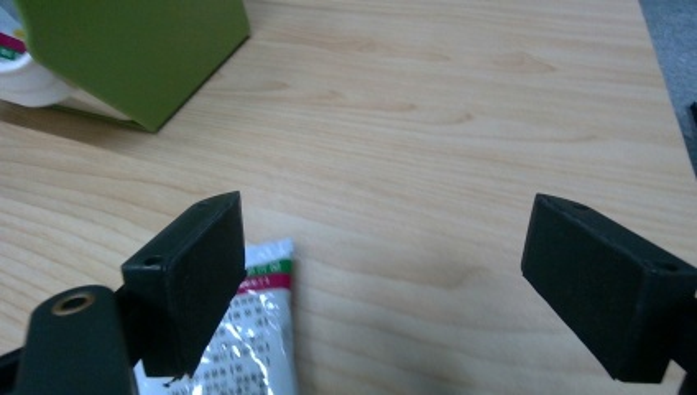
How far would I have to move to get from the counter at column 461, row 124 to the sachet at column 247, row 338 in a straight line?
They're about 6.1in apart.
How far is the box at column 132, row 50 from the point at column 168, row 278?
I get 6.5in.
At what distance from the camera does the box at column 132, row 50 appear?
Looks like 7.0in.
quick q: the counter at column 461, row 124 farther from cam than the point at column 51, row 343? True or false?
true
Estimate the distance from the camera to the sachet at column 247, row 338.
Maybe 4.9in.
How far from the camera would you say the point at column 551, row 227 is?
It's roughly 3.4in from the lens.
